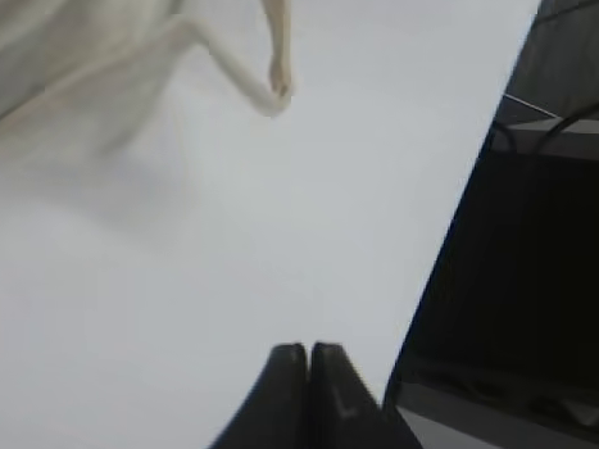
Compute the depth of pixel (386,252) in camera coordinates. Report lengths in centimetres. Round it.
26cm
Please compute the straight-line distance between the point at (73,317) and pixel (386,252). Report lengths in centimetres. Round it.
13cm
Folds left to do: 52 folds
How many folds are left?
There are 52 folds left to do.
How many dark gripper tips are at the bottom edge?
There are two dark gripper tips.
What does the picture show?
A white tabletop with a pale cloth-like item at the top left, dark gripper tips at the bottom, and a dark area with cables to the right.
I want to know how far the point at (73,317) is from the camera. Report lengths in centimetres. Round it.
24cm
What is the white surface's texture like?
Smooth and plain
How far is pixel (7,444) from where the picture was taken (centimetres)? Round it.
24cm
